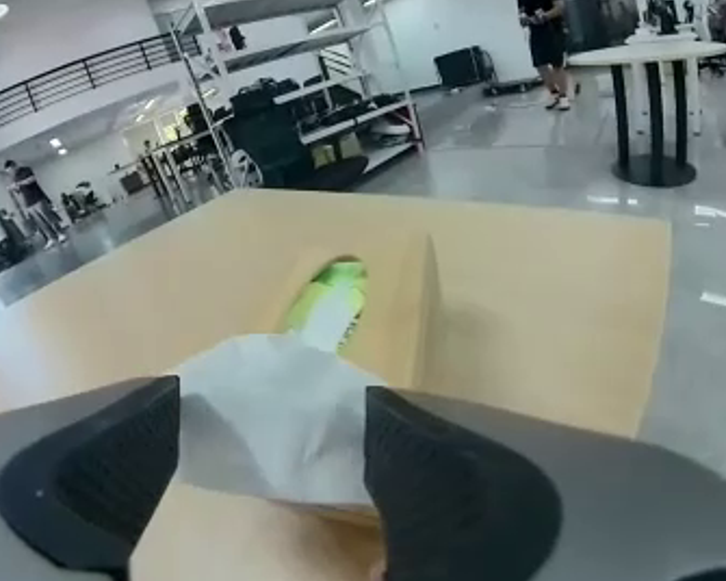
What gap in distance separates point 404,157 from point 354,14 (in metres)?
1.602

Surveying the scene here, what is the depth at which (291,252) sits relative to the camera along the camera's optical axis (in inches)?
18.09

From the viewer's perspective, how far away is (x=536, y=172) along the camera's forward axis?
2144 mm

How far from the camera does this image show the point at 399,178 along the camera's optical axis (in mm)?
2672

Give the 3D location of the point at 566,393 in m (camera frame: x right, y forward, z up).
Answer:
(0.120, 0.187, -0.062)

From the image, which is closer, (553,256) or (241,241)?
(553,256)

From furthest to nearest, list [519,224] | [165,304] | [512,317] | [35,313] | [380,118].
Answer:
1. [380,118]
2. [35,313]
3. [165,304]
4. [519,224]
5. [512,317]

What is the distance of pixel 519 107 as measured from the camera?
3628mm

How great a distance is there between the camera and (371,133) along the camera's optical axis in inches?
120.84

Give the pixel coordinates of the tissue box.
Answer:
[415,306]

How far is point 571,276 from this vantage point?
260 millimetres

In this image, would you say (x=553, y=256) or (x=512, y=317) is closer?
(x=512, y=317)

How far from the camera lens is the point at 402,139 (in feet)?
10.086

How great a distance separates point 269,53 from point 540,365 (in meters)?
2.709

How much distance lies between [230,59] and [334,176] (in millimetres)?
1168

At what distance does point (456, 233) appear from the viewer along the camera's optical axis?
370 millimetres

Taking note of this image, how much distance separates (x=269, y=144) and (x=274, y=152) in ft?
0.209

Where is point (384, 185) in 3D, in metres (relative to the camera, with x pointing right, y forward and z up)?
(0.199, 2.636, 0.854)
